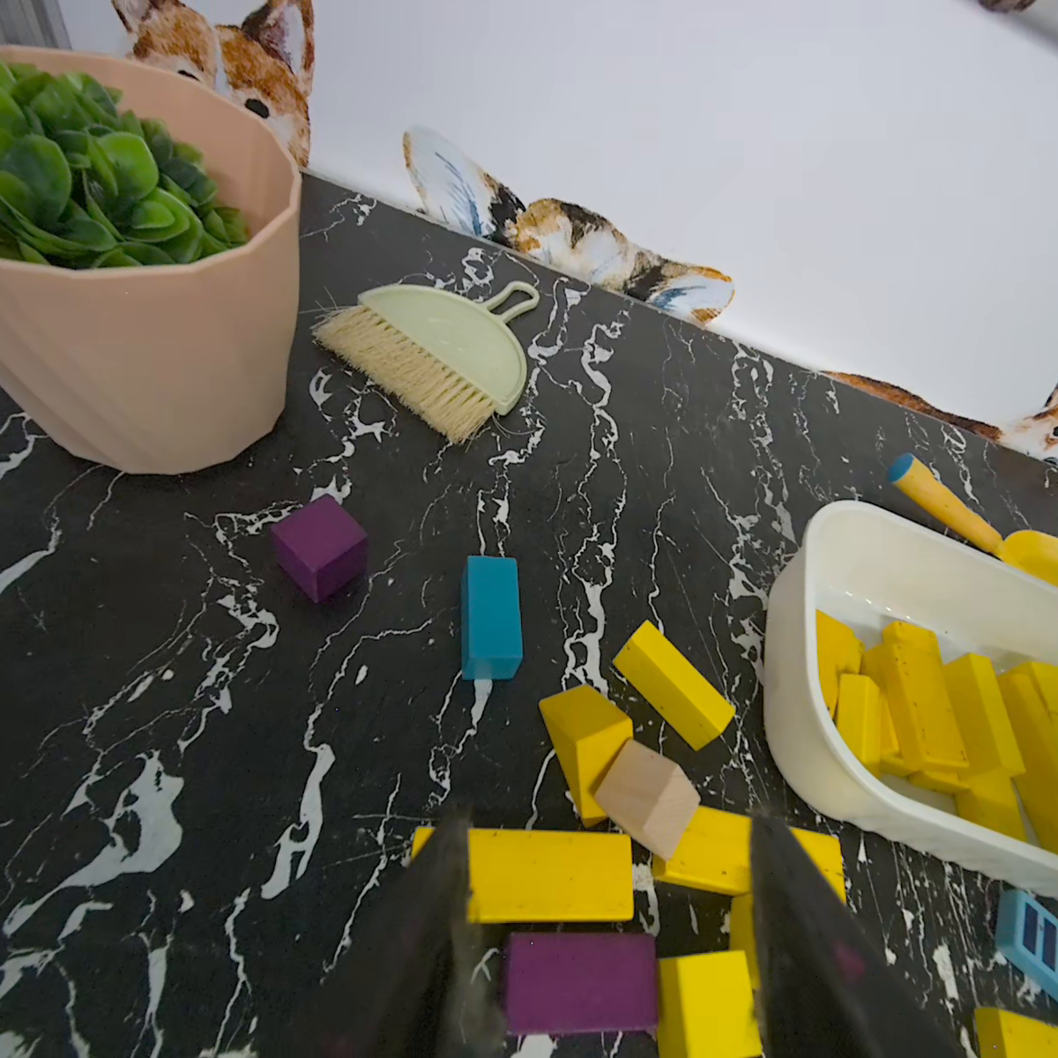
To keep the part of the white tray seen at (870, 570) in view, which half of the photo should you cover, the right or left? left
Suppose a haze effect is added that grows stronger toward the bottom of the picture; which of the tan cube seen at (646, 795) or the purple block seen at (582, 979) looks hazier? the purple block
